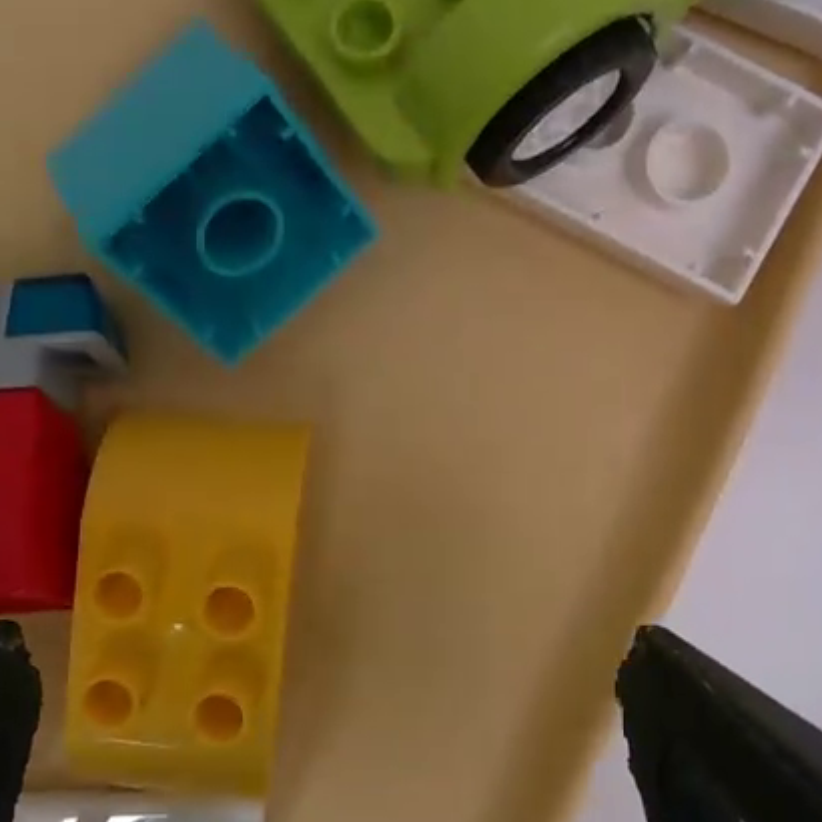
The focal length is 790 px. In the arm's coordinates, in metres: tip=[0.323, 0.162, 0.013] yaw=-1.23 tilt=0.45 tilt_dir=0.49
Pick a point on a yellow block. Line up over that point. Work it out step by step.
Yellow block: pixel (187, 640)
Spot straight below the gripper: (340, 582)
Gap right in the picture ≈ -0.021 m
Gap up in the picture ≈ -0.003 m
Picture right, in the arm's axes = (cos(yaw), sin(yaw)) = (cos(-1.23), sin(-1.23)) = (0.334, -0.942)
Picture up, in the arm's axes = (-sin(yaw), cos(yaw)) = (0.942, 0.334)
Move = gap right × picture right + gap up × picture up = -0.021 × (0.334, -0.942) + (-0.003) × (0.942, 0.334) = (-0.010, 0.019) m
Goal = tip + move = (0.323, 0.162) + (-0.010, 0.019) = (0.313, 0.181) m
Length of the move = √((-0.010)² + 0.019²) = 0.021 m
Lined up before moving (within 0.02 m)? 0.021 ≥ 0.02, so no
